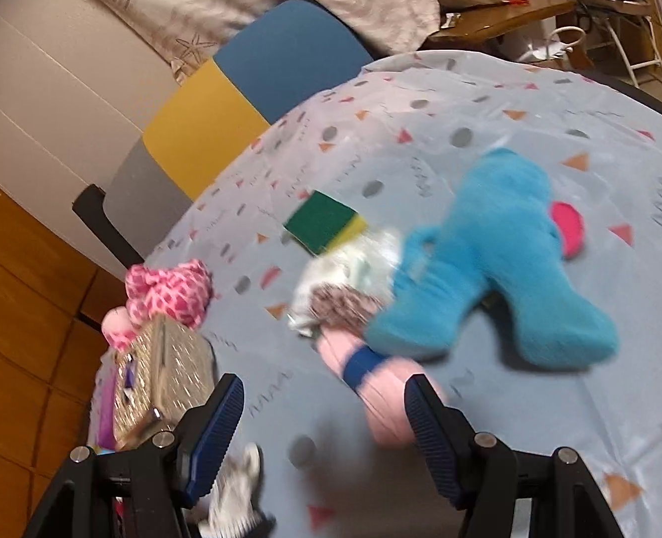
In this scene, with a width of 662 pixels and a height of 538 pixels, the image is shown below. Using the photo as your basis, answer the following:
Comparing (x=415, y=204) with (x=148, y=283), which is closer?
(x=415, y=204)

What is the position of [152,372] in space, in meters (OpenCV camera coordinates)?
(-0.191, 0.107, 0.273)

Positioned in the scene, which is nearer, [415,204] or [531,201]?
[531,201]

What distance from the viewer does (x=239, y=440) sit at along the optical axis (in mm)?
282

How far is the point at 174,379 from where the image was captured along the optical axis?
28.3 cm

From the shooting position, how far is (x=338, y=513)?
17.9 cm

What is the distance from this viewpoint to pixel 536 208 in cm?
17.4

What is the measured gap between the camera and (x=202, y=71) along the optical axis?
0.776 metres

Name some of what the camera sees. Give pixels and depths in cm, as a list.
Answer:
- blue plush toy (484, 267): 17.9 cm
- pink spotted plush (170, 291): 42.0 cm
- pink rolled towel (374, 381): 20.1 cm

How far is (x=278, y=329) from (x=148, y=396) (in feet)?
0.557

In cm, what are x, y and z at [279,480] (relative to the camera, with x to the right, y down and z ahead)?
(-4.6, 19.1, 22.6)

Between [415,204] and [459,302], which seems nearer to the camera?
[459,302]

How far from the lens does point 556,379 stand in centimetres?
15.3

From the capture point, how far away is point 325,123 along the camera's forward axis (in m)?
0.518

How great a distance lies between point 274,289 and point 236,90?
2.404 feet

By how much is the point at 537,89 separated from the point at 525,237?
0.331m

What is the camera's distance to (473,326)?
21.7 centimetres

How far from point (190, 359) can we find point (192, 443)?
0.300 metres
